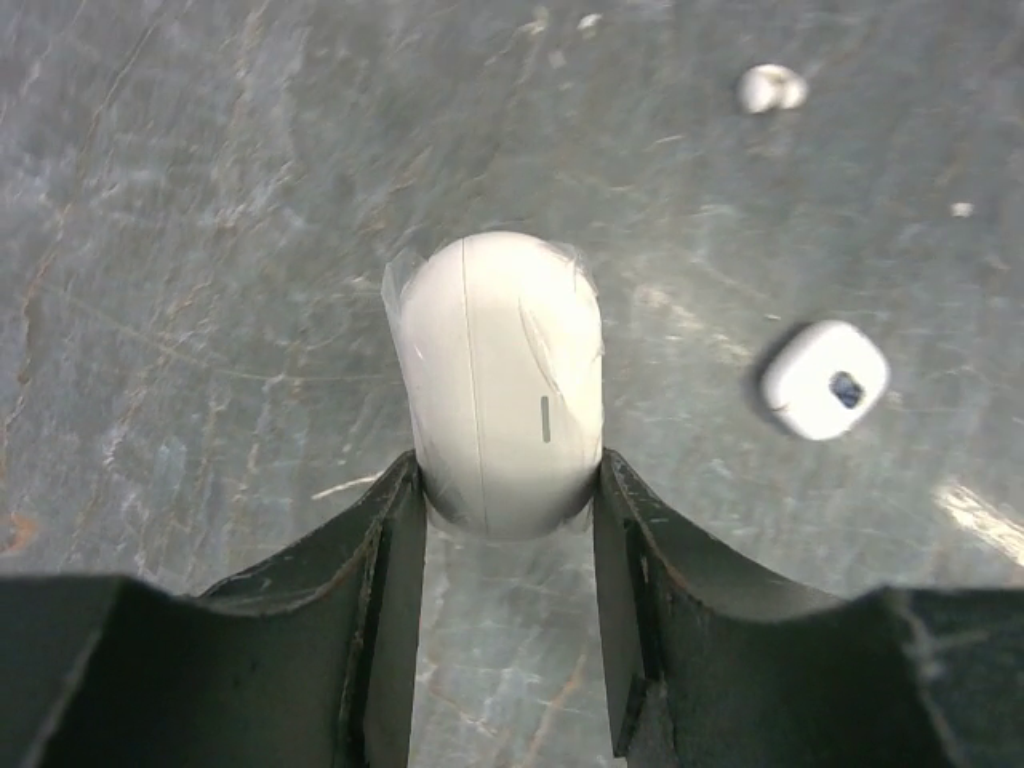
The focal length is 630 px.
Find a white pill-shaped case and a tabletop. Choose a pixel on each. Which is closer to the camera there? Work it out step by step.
White pill-shaped case: pixel (500, 344), depth ≈ 11.7 cm
Tabletop: pixel (192, 240), depth ≈ 28.3 cm
Comparison: 11.7 < 28.3
Closer to the camera: white pill-shaped case
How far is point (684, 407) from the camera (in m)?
0.30
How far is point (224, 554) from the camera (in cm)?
29.1
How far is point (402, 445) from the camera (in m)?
0.29
